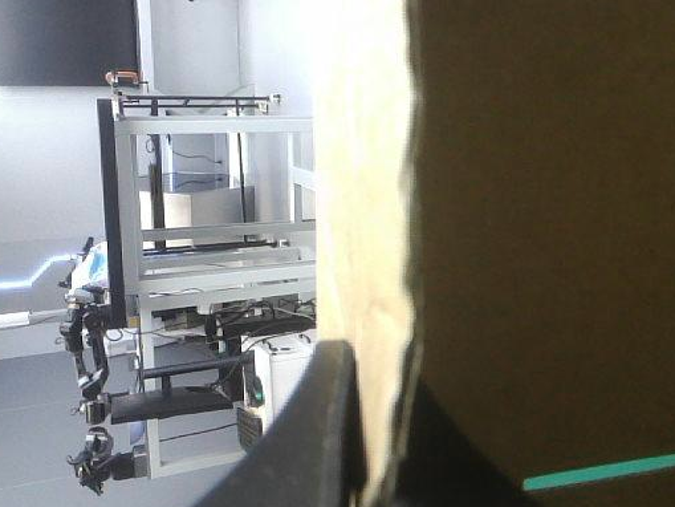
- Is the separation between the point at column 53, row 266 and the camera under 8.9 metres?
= Yes.
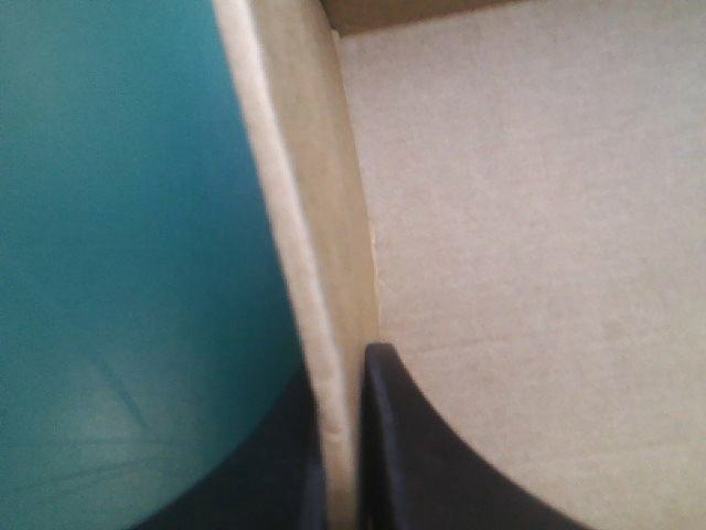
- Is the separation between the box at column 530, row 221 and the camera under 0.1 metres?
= No.
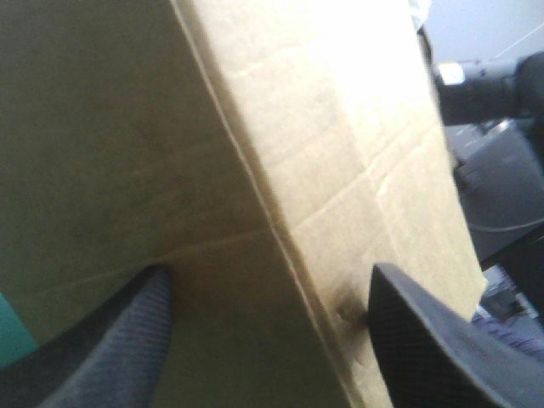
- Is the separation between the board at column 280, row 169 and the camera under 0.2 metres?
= Yes.
